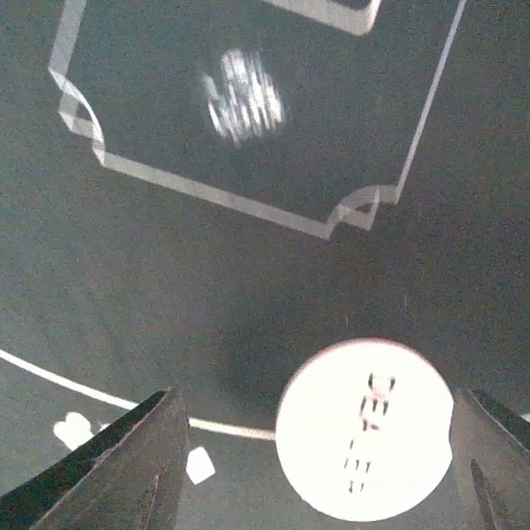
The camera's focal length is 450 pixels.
distance gripper fingertips→the white disc @ (364,430) in centimetres? Tell me briefly.
approx 2.3 cm
